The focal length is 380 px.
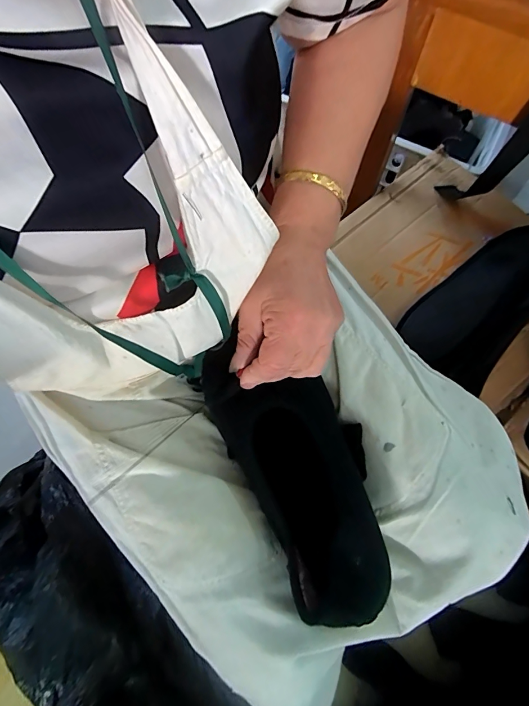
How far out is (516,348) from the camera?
51.7 centimetres

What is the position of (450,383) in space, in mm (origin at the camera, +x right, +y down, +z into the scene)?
(191, 31, 392)

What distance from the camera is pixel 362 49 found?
28.0cm

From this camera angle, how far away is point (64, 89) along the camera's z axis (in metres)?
0.163

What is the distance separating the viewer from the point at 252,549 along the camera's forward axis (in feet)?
1.011

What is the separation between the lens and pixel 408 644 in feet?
2.175

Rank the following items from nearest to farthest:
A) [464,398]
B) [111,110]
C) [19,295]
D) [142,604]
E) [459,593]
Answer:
[111,110]
[19,295]
[459,593]
[464,398]
[142,604]

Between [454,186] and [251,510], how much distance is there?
573 millimetres

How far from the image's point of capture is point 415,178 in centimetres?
63.3

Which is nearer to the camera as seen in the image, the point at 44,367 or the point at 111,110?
the point at 111,110

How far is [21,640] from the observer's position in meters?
0.489

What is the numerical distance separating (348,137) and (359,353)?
0.181 meters

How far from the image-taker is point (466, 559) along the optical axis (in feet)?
1.036

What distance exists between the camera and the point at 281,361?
26.8 centimetres

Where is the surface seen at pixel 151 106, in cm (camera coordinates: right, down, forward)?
(-4.8, -10.5, 16.2)

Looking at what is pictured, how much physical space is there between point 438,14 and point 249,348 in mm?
394

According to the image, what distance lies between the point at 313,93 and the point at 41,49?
8.03 inches

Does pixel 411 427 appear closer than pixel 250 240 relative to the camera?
No

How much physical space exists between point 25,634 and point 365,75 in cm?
71.9

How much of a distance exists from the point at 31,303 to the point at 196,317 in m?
0.104

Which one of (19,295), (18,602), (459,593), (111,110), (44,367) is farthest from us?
(18,602)

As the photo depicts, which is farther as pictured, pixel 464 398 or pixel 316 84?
pixel 464 398

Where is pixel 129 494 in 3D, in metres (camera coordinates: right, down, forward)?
(-0.116, 0.122, 0.330)
